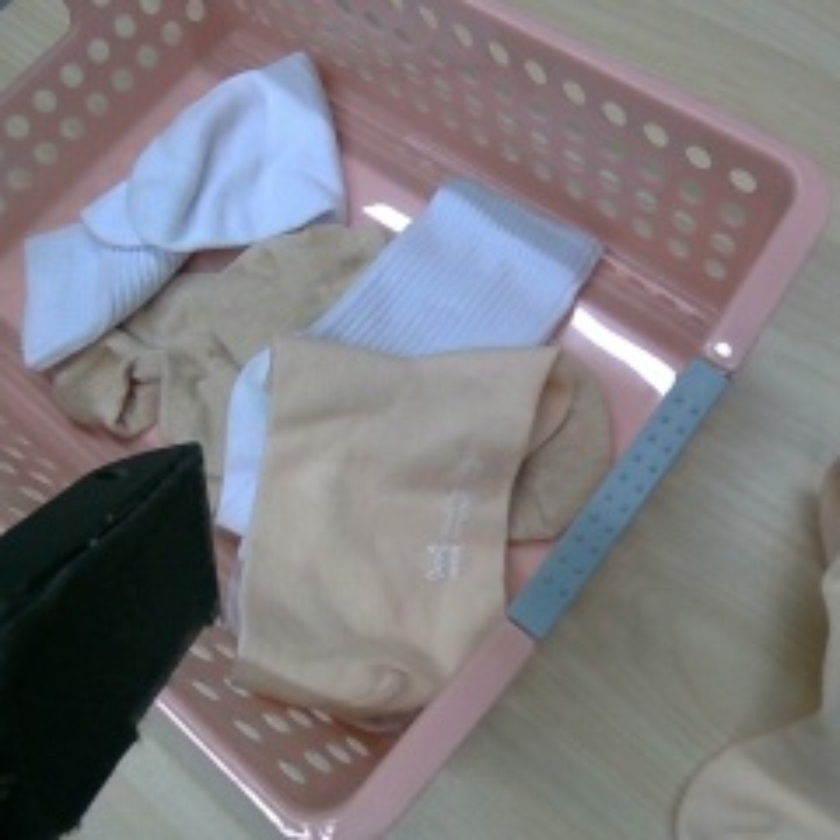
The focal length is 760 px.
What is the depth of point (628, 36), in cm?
32.9
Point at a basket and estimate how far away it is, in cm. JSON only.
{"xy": [470, 96], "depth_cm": 27.4}
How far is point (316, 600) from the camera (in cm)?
22.5
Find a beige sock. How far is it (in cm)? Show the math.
Pixel: (372, 551)
Endpoints: (369, 714), (425, 358)
Span in pixels = √((425 - 369)² + (714 - 358)²) = 360 px
True span ≈ 10.8 cm
Depth = focal length · true span / span in pixels = 760 · 10.8 / 360 = 22.8 cm
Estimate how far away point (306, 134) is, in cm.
31.4
